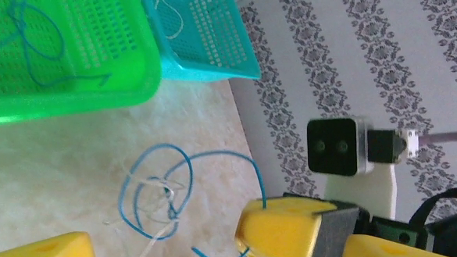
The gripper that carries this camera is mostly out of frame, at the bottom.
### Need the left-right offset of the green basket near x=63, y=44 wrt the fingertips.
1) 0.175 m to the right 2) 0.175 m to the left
2

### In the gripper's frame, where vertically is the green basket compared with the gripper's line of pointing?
0.014 m up

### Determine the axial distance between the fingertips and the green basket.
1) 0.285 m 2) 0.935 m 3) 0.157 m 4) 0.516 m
1

